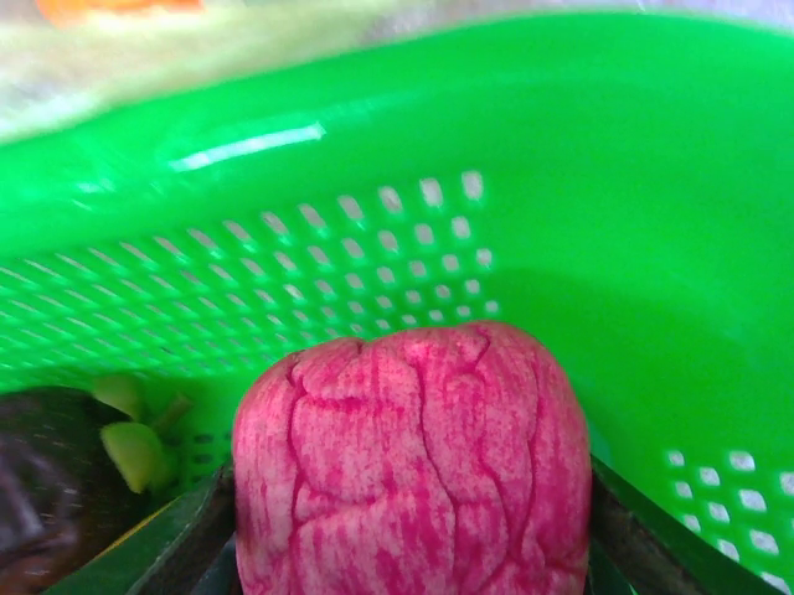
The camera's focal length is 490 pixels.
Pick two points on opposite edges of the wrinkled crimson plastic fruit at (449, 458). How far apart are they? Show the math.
True size ≈ 5.4 cm
Edge pixels: (233, 458), (589, 458)
Size in pixels = 589 − 233 = 356 px
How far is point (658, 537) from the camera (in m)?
0.061
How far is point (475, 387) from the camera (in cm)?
6.8
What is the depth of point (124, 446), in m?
0.132
